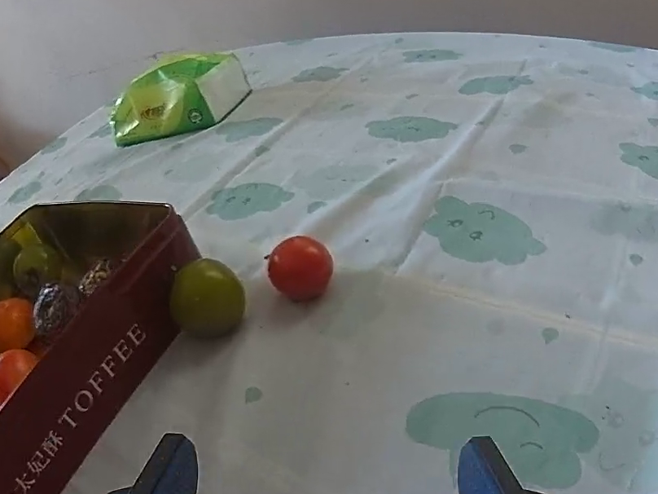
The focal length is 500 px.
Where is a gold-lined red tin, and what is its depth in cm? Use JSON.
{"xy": [63, 404], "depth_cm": 19.3}
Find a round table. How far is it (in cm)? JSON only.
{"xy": [649, 290], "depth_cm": 19.2}
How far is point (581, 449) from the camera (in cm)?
15.4
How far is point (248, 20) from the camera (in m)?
0.906
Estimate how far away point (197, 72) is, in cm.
44.3
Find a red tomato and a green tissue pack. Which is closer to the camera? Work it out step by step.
Red tomato: at (299, 267), depth ≈ 23.1 cm
Green tissue pack: at (181, 96), depth ≈ 44.2 cm
Comparison: 23.1 < 44.2
Closer: red tomato
